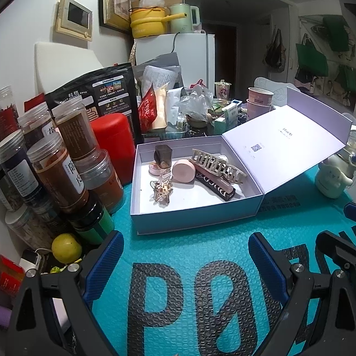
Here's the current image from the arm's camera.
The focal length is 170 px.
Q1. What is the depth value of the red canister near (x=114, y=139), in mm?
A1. Somewhere near 316 millimeters.

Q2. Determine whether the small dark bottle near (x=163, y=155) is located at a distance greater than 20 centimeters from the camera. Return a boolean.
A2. true

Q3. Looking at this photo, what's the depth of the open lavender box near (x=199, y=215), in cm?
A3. Roughly 26.5 centimeters.

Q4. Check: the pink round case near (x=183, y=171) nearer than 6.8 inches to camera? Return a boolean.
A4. false

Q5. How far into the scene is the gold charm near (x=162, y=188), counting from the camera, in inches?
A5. Close to 12.6 inches.

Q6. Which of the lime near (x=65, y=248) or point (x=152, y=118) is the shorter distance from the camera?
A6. Going with the lime near (x=65, y=248).

